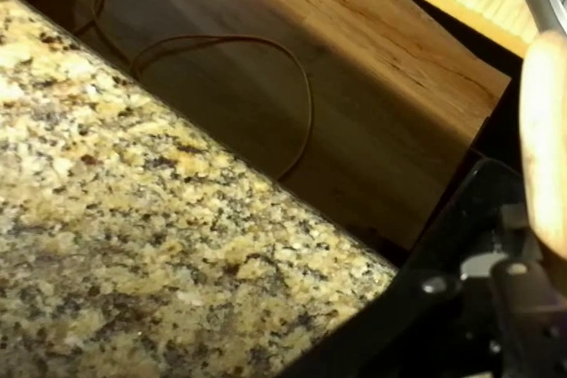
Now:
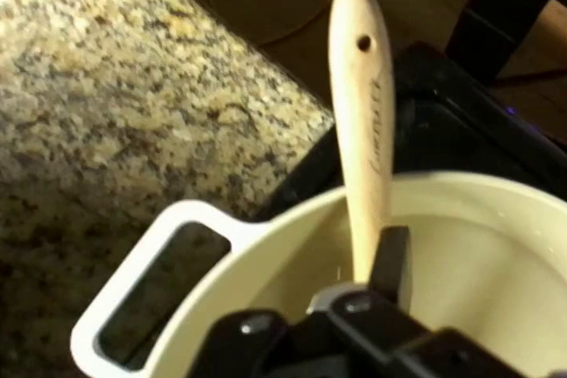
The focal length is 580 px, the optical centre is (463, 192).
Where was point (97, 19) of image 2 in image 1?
[84, 159]
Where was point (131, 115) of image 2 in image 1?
[122, 277]
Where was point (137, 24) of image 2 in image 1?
[136, 164]
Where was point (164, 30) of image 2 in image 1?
[169, 169]
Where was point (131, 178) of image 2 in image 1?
[117, 363]
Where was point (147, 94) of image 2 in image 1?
[145, 248]
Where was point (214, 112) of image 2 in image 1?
[232, 266]
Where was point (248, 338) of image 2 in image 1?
on the gripper
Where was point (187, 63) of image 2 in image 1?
[197, 207]
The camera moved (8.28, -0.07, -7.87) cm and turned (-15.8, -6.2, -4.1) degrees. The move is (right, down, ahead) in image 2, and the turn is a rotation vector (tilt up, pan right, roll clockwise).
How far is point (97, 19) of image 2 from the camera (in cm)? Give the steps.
Same point in image 1: (84, 159)
Lens distortion: small
With the camera's turn undone = (84, 159) rotated by (15.8, 6.2, 4.1) degrees = (158, -26)
Shift in x = 158 − 97 = 61 px
Pixels from centre = 158 − 463 = -305 px
Depth = (focal length × move right − pixels from centre × move ahead) / shift = (580 × 8.28 − (-305) × (-7.87)) / 61 = (4802.4 − 2400.35) / 61 = 2402.05 / 61 = 39.4 cm
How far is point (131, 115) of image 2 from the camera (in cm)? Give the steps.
Same point in image 1: (122, 277)
Lens distortion: small
With the camera's turn undone = (122, 277) rotated by (15.8, 6.2, 4.1) degrees = (202, 94)
Shift in x = 202 − 131 = 71 px
Pixels from centre = 202 − 463 = -261 px
Depth = (focal length × move right − pixels from centre × move ahead) / shift = (580 × 8.28 − (-261) × (-7.87)) / 71 = (4802.4 − 2054.07) / 71 = 2748.33 / 71 = 38.7 cm
